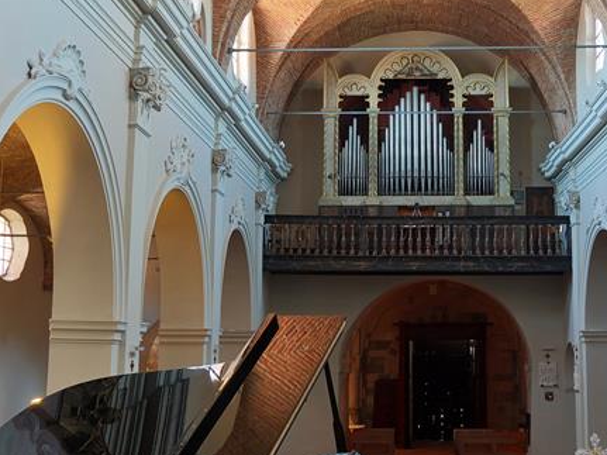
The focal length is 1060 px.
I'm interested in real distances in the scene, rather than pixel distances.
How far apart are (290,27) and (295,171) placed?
14.5ft

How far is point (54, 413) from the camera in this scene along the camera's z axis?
199 inches

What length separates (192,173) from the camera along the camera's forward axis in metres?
13.5

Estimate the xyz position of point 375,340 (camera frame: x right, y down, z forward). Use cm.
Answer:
(168, 258, 2451)

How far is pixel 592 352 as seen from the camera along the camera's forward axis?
1759 cm

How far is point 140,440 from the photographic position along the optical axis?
509 centimetres

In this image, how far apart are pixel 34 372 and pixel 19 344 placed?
54cm

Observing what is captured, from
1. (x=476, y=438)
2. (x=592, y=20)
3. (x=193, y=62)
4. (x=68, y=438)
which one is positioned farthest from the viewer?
(x=476, y=438)

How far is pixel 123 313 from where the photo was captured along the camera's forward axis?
10322 millimetres

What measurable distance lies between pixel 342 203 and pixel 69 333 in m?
12.5

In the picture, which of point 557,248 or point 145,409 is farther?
point 557,248

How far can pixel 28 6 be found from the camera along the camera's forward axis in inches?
314

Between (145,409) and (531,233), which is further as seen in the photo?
(531,233)

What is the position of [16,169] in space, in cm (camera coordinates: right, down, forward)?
(-410, -85, 1568)

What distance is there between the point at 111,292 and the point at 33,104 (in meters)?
2.55

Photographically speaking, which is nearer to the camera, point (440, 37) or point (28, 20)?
point (28, 20)

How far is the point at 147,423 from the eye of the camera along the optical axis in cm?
523

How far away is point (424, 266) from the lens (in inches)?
774

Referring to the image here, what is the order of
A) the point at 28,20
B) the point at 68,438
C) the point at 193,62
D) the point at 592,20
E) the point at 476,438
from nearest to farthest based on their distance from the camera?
the point at 68,438 → the point at 28,20 → the point at 193,62 → the point at 592,20 → the point at 476,438

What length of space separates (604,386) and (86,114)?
11.2 meters

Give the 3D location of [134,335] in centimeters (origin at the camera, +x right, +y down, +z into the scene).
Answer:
(-164, 105, 1068)

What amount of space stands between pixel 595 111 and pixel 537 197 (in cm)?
650

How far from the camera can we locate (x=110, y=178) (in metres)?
9.99
